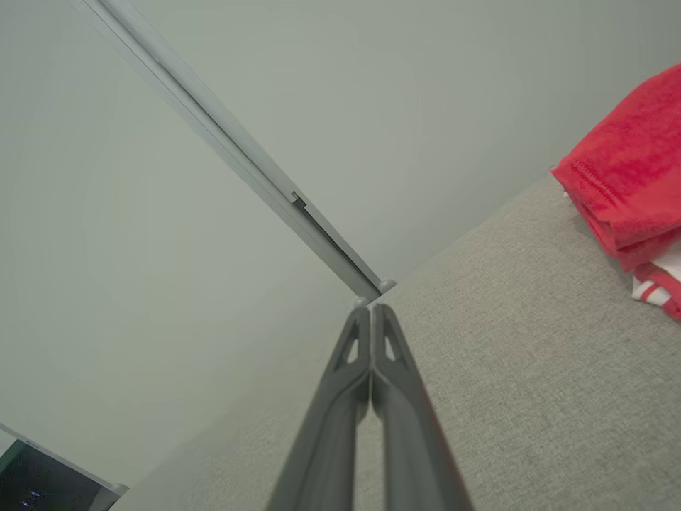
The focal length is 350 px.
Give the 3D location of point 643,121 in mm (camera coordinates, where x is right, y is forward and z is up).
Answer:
(191, 208, 86)

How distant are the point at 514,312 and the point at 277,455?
227 mm

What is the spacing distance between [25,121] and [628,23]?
41.17 inches

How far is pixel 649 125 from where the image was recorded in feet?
0.675

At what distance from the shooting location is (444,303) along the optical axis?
301 mm

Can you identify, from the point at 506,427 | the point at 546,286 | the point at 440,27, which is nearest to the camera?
the point at 506,427

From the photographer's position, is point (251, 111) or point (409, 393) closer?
point (409, 393)

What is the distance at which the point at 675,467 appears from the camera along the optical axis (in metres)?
0.114

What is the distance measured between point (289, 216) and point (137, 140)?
0.297m

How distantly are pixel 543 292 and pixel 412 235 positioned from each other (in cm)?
47.3

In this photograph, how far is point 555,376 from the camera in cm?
17.6

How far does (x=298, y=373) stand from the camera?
403 mm

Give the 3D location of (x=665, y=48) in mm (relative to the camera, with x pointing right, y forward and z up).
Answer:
(547, 554, 352)

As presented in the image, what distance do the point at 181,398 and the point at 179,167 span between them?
1.861ft

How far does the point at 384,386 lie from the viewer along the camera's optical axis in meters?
0.071

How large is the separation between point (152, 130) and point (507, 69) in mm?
621

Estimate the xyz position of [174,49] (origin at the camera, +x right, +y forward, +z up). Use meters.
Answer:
(-0.270, 0.606, 0.335)

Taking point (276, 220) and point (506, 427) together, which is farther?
point (276, 220)

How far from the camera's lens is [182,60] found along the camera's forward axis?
611 millimetres

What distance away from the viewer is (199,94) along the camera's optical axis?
2.069 feet

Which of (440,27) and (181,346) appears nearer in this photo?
(440,27)

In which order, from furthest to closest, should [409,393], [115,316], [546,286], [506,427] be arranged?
1. [115,316]
2. [546,286]
3. [506,427]
4. [409,393]

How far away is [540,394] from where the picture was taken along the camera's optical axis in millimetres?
173
